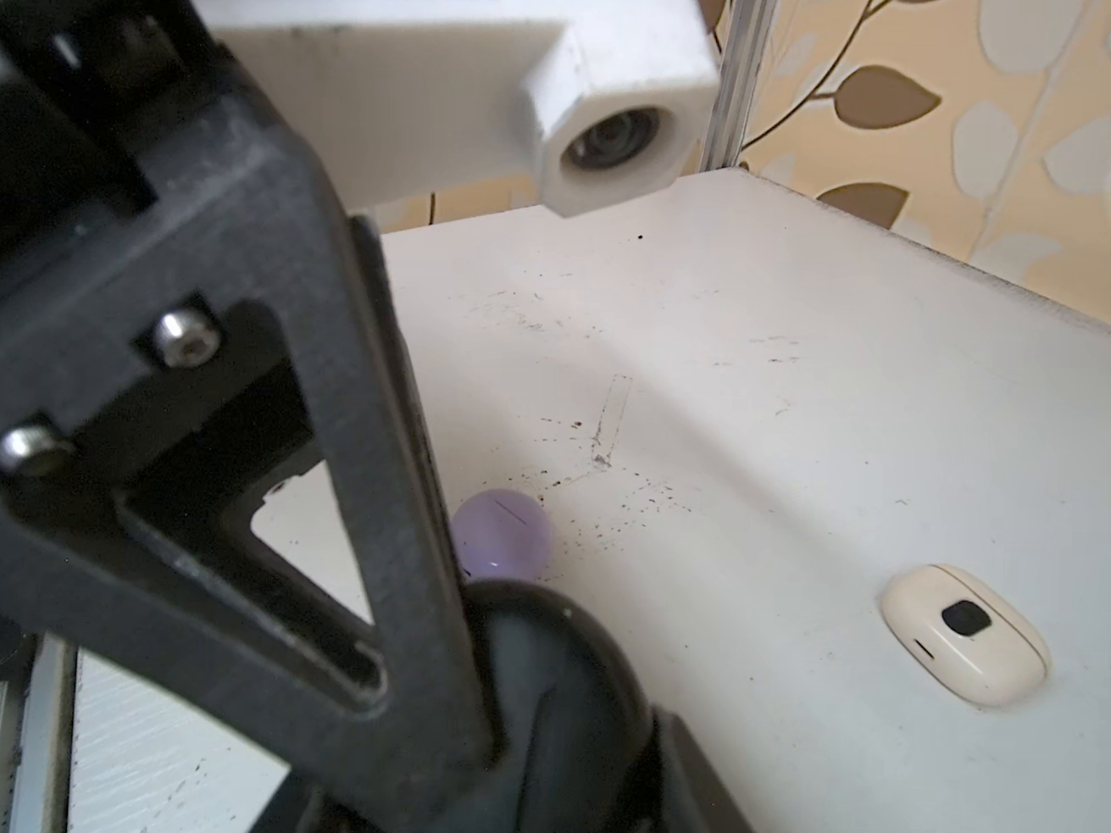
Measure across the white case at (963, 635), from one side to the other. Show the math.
Physical span ≈ 4.3 cm
Opposite edges: (929, 672), (1000, 597)
Apparent span = sqrt((1000 - 929)^2 + (672 - 597)^2) = 103 px
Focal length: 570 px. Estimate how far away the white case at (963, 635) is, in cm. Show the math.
Distance from the camera = focal length * physical span / apparent span = 570 * 4.3 / 103 = 23.8 cm
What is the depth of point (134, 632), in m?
0.068
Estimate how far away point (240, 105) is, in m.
0.069
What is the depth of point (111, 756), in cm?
21.3
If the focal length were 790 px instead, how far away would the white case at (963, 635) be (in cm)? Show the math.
Distance from the camera = focal length * physical span / apparent span = 790 * 4.3 / 103 = 33.0 cm
